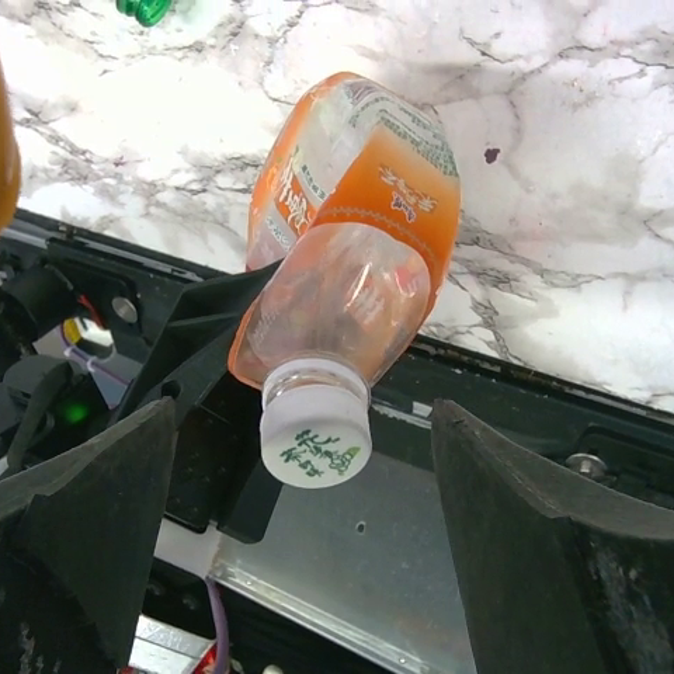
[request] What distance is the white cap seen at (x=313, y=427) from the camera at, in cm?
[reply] 13.9
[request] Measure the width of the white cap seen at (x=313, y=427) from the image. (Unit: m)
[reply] 0.028
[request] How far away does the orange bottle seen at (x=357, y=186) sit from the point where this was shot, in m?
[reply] 0.169
